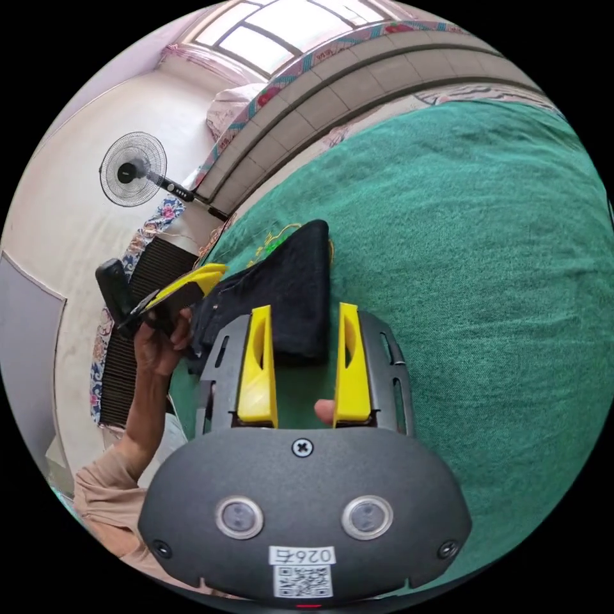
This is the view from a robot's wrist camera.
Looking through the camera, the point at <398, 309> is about 127 mm away.
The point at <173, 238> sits 963 mm from the camera.
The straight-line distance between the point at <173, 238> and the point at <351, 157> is 1256 mm.
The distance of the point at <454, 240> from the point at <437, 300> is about 54 mm.
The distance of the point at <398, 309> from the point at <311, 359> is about 94 mm.
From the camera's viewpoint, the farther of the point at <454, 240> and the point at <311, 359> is the point at <311, 359>.
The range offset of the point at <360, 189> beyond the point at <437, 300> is 98 mm.
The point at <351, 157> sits 231 mm from the camera.
